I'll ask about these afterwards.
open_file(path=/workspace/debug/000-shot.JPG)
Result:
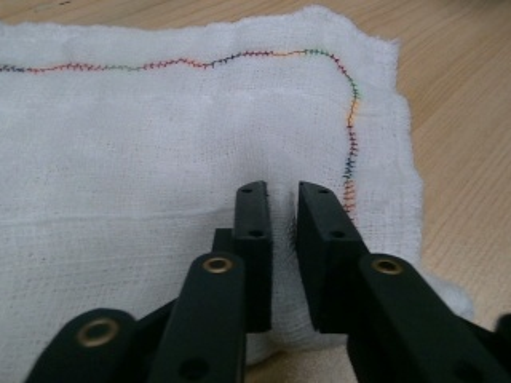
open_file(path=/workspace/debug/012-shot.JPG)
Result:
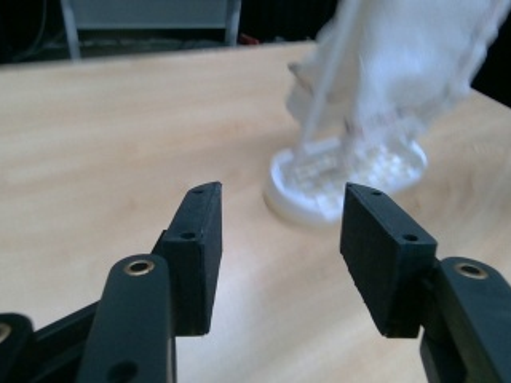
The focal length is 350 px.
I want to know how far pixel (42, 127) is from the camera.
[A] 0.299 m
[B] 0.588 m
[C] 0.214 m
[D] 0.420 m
[A]
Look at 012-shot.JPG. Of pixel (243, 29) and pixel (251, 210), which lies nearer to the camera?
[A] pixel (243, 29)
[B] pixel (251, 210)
[B]
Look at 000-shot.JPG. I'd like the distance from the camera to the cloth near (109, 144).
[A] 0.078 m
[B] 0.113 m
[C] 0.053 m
[B]
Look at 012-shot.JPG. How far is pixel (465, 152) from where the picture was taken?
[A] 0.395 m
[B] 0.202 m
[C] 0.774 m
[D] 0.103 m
[A]
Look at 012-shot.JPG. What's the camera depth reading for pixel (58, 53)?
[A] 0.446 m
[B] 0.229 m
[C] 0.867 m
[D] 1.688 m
[D]
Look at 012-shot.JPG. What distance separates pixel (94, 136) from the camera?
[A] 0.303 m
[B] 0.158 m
[A]
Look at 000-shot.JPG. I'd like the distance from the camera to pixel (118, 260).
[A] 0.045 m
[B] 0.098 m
[B]
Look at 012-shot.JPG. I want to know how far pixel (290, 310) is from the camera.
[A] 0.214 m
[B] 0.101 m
[A]
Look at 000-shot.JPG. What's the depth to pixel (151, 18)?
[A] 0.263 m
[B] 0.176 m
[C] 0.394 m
[B]
